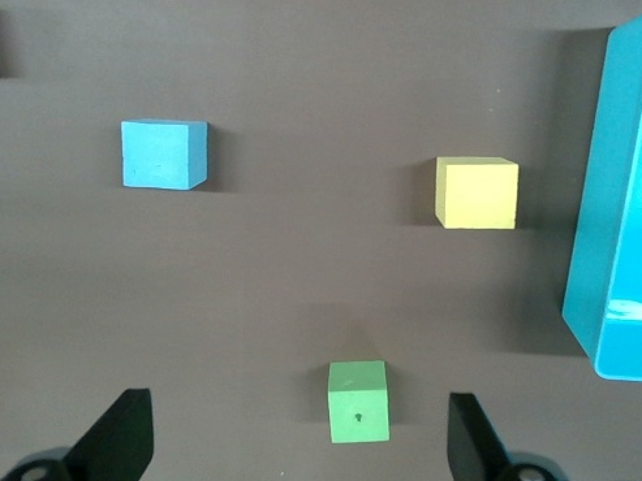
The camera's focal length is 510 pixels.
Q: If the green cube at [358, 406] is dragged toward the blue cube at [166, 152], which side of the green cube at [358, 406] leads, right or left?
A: Left
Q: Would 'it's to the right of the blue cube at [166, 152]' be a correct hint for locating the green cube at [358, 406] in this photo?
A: Yes
